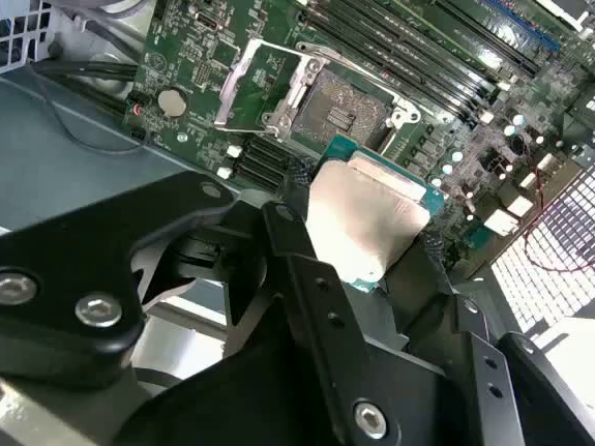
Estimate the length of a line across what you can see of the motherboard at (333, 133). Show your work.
Real span ≈ 32.6 cm
Endpoints: (132, 133), (562, 133)
Span in the image = 562 - 132 = 430 px
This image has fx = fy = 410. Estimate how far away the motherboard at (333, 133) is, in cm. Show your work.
Distance = focal length * real span / span in the image = 410 * 32.6 / 430 = 31.1 cm
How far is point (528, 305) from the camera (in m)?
0.28
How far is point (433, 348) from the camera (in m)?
0.11
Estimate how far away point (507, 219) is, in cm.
32.1
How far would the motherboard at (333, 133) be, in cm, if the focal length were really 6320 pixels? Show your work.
Distance = focal length * real span / span in the image = 6320 * 32.6 / 430 = 479.1 cm
